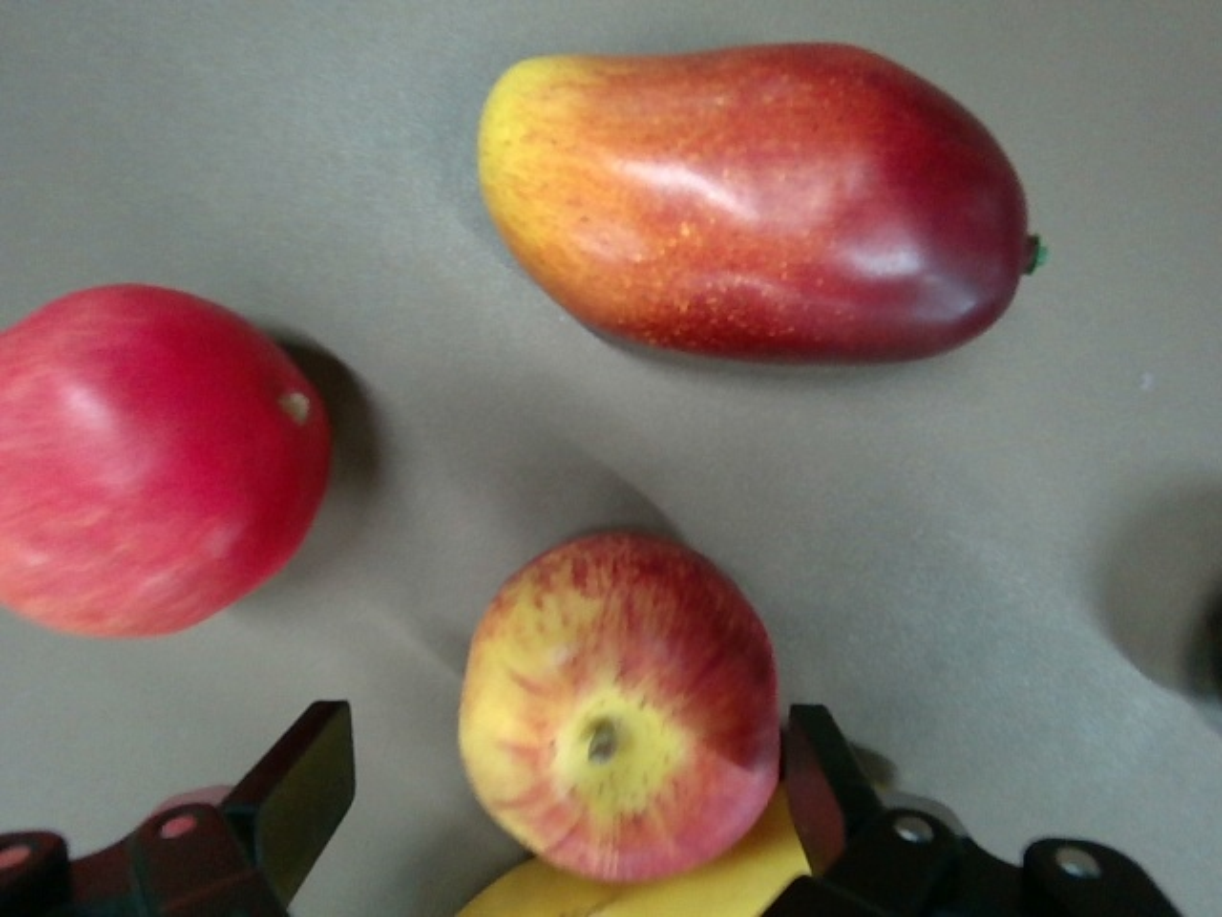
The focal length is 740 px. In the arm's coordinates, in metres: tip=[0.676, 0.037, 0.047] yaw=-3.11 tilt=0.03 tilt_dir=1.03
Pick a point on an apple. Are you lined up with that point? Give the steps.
Apple: at (615, 705)
Where the gripper would land: (570, 746)
Offset right in the picture ≈ 0.011 m
Offset up in the picture ≈ 0.016 m
Picture right, in the arm's axes = (cos(yaw), sin(yaw)) = (cos(-3.11), sin(-3.11)) = (-1.000, -0.032)
Picture up, in the arm's axes = (-sin(yaw), cos(yaw)) = (0.032, -1.000)
Move = offset right × picture right + offset up × picture up = 0.011 × (-1.000, -0.032) + 0.016 × (0.032, -1.000) = (-0.010, -0.016) m
Target = tip + move = (0.676, 0.037) + (-0.010, -0.016) = (0.666, 0.021) m
Distance to move = √((-0.010)² + (-0.016)²) = 0.019 m
Lined up (within 0.02 m)? 0.019 < 0.02, so yes
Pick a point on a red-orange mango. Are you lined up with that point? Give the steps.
Red-orange mango: at (755, 199)
Where the gripper would land: (570, 746)
Offset right in the picture ≈ 0.039 m
Offset up in the picture ≈ 0.115 m
Picture right, in the arm's axes = (cos(yaw), sin(yaw)) = (cos(-3.11), sin(-3.11)) = (-1.000, -0.032)
Picture up, in the arm's axes = (-sin(yaw), cos(yaw)) = (0.032, -1.000)
Move = offset right × picture right + offset up × picture up = 0.039 × (-1.000, -0.032) + 0.115 × (0.032, -1.000) = (-0.035, -0.116) m
Target = tip + move = (0.676, 0.037) + (-0.035, -0.116) = (0.641, -0.079) m
Distance to move = √((-0.035)² + (-0.116)²) = 0.121 m
Lined up (within 0.02 m)? 0.121 ≥ 0.02, so no
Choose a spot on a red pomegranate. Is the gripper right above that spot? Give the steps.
Red pomegranate: at (146, 461)
Where the gripper would land: (570, 746)
Offset right in the picture ≈ -0.078 m
Offset up in the picture ≈ 0.066 m
Picture right, in the arm's axes = (cos(yaw), sin(yaw)) = (cos(-3.11), sin(-3.11)) = (-1.000, -0.032)
Picture up, in the arm's axes = (-sin(yaw), cos(yaw)) = (0.032, -1.000)
Move = offset right × picture right + offset up × picture up = -0.078 × (-1.000, -0.032) + 0.066 × (0.032, -1.000) = (0.080, -0.064) m
Target = tip + move = (0.676, 0.037) + (0.080, -0.064) = (0.756, -0.027) m
Distance to move = √(0.080² + (-0.064)²) = 0.102 m
Lined up (within 0.02 m)? 0.102 ≥ 0.02, so no
